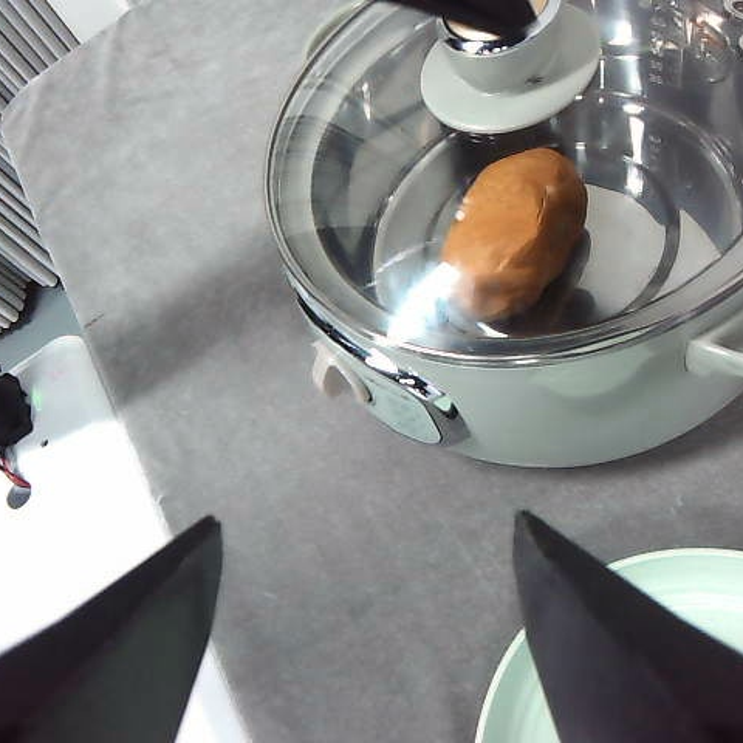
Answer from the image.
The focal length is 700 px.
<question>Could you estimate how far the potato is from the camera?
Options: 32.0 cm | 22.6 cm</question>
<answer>32.0 cm</answer>
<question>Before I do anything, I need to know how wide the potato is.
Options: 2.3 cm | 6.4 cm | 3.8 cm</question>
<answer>6.4 cm</answer>
